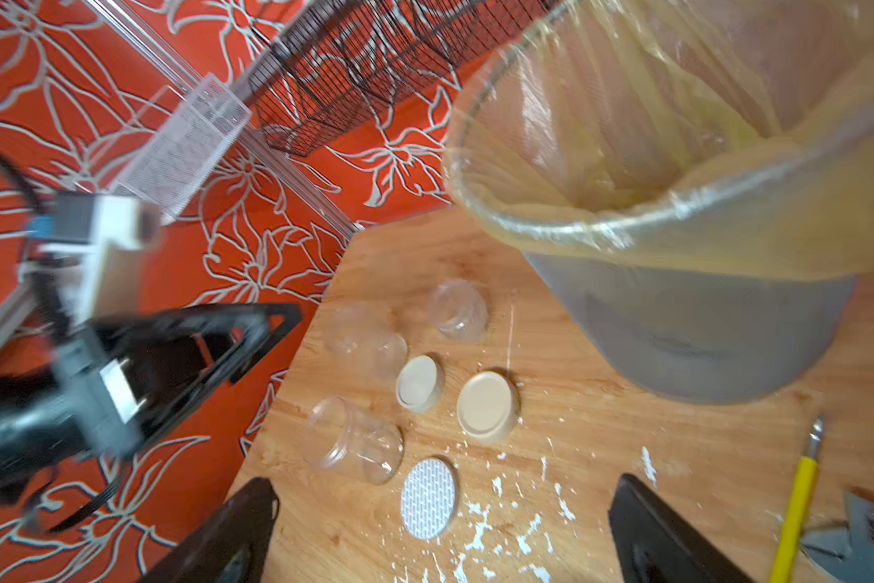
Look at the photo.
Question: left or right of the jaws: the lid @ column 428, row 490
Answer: left

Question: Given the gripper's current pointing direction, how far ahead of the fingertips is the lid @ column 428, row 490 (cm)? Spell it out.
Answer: twenty-three centimetres

